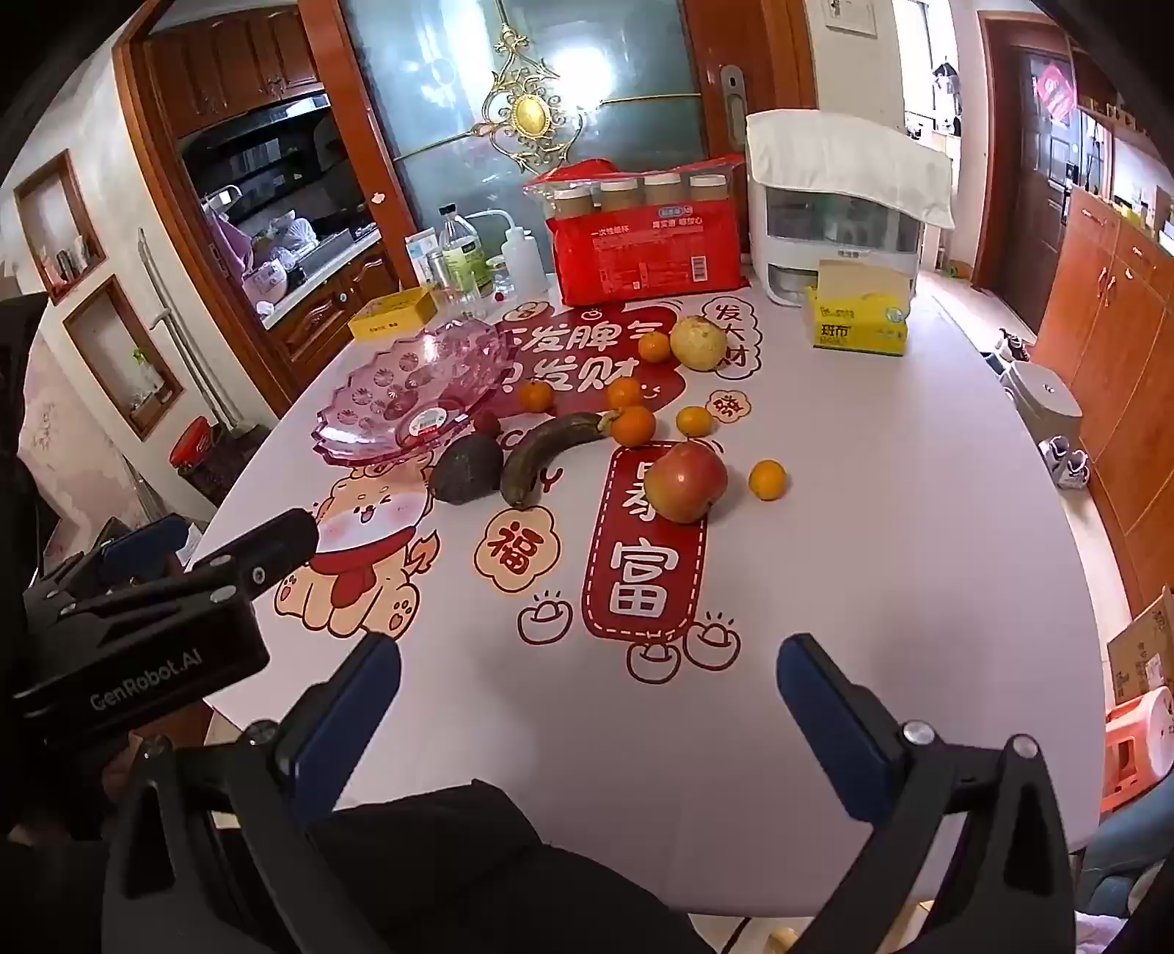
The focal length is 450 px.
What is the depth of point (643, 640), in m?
0.323
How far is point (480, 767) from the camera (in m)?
0.281
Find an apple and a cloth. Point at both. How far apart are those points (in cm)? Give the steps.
Apple: at (682, 485), depth: about 34.6 cm
Cloth: at (805, 150), depth: about 37.8 cm
Difference in the image plane: about 46.9 cm
Depth difference = 37.8 - 34.6 = 3.2 cm
Distance = sqrt(difference in the image plane^2 + depth difference^2) = sqrt(46.9^2 + 3.2^2) = 47.0 cm
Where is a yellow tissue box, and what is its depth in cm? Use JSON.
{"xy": [866, 323], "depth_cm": 44.9}
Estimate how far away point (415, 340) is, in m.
0.581
